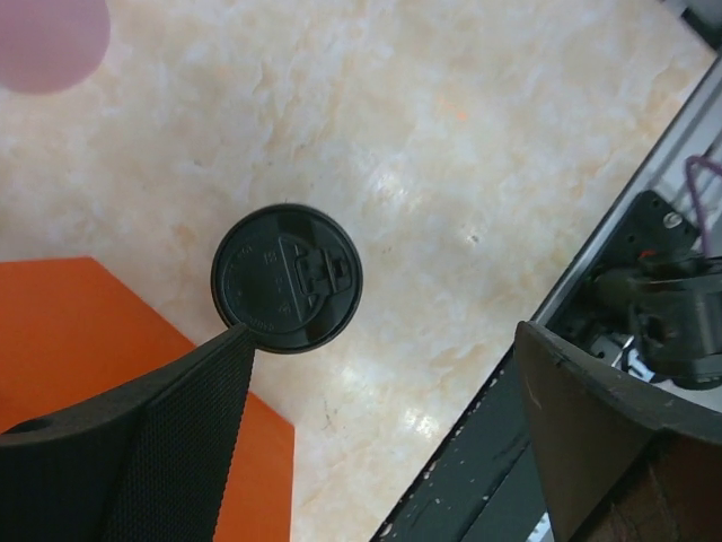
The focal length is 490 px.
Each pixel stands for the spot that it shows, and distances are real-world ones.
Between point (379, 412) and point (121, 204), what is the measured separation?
26.7cm

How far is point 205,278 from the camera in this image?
39.4cm

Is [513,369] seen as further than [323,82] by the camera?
Yes

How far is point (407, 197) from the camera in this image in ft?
1.35

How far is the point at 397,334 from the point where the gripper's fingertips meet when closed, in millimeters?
270

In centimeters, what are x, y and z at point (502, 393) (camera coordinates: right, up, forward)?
(12.6, -10.9, 42.8)

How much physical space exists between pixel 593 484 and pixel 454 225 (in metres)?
0.34

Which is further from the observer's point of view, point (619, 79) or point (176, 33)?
point (619, 79)

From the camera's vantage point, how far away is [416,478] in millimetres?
425

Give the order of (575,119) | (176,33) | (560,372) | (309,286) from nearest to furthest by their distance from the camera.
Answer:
1. (560,372)
2. (309,286)
3. (176,33)
4. (575,119)

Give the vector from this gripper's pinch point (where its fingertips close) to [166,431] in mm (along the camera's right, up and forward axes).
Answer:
(-43, -10, -58)

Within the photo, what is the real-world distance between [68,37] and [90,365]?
23.5cm

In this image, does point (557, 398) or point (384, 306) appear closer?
point (557, 398)

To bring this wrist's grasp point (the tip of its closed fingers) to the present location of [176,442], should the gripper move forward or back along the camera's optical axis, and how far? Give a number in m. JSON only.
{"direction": "back", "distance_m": 0.054}

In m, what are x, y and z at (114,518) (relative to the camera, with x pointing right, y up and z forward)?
(-0.037, -0.037, 0.074)

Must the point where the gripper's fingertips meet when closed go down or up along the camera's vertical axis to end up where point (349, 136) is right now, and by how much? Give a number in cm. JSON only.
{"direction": "up", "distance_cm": 13.1}

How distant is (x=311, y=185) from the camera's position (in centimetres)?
40.2

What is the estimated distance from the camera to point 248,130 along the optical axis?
0.39 meters

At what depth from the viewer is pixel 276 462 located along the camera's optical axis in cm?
32.5

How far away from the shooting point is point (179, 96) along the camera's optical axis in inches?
15.20

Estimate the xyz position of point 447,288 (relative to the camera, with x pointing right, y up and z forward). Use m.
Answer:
(0.075, -0.015, 0.420)

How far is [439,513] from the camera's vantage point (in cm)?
42.6

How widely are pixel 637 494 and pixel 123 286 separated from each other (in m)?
0.38

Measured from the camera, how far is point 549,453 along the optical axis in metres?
0.12

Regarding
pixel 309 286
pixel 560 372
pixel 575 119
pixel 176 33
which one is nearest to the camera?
pixel 560 372

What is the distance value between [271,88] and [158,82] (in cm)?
8.6

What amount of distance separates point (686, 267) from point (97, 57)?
1.462ft
